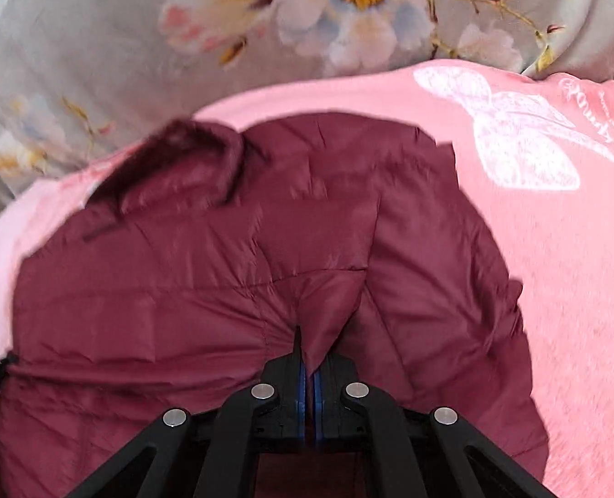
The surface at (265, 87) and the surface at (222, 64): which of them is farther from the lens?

the surface at (265, 87)

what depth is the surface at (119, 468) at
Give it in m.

approx. 0.039 m

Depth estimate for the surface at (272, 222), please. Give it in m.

approx. 0.149 m

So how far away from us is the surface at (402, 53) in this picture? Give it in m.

approx. 0.331 m

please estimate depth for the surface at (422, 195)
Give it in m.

approx. 0.138 m

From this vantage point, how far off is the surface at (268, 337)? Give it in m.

approx. 0.122 m

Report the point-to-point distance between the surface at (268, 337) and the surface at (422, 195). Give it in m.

approx. 0.105 m

